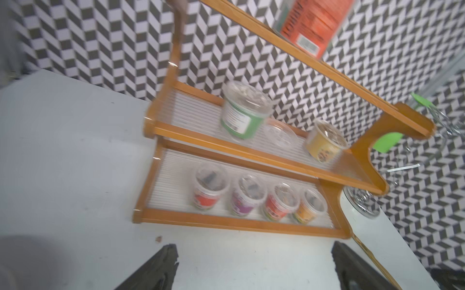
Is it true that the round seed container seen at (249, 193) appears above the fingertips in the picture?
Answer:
yes
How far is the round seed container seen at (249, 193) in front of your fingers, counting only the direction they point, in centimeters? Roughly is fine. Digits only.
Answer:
18
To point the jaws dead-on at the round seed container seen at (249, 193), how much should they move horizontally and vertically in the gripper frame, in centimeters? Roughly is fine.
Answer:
1 to the right, then 11 down
